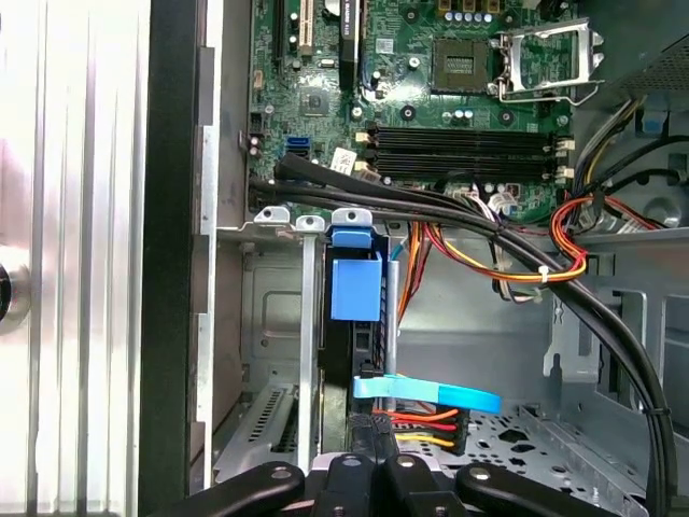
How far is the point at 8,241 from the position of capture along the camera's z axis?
1.120 ft

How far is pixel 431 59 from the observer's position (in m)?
0.33

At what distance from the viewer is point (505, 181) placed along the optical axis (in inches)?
12.63

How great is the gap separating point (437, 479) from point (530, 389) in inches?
10.76

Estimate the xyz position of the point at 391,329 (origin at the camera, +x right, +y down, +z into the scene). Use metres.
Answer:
(0.021, 0.030, 0.196)

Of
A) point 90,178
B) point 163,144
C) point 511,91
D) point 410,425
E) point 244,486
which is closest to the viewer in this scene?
point 244,486

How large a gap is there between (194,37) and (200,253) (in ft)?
0.28

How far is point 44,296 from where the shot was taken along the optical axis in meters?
0.34

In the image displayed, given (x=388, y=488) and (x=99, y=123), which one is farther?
(x=99, y=123)

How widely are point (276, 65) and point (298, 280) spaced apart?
16.6 centimetres

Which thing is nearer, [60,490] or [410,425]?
[410,425]

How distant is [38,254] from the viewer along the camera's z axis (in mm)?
342

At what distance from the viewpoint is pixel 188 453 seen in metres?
0.17

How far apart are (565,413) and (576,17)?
30.3 centimetres

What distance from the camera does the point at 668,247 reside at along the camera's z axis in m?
0.23

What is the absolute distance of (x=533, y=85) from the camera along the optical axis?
0.32 metres

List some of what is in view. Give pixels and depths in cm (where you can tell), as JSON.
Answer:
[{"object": "disk", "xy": [357, 323], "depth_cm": 18.9}, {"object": "motherboard", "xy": [432, 97], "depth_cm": 32.6}, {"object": "blue ribbon cable", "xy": [432, 394]}]

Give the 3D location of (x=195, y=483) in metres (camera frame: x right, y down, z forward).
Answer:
(-0.061, 0.090, 0.173)
